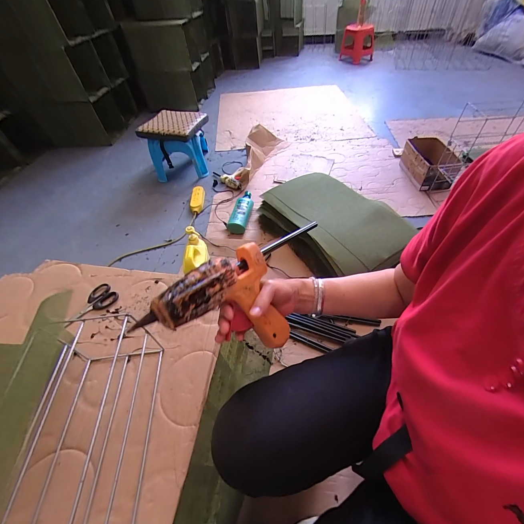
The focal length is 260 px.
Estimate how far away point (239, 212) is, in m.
1.214
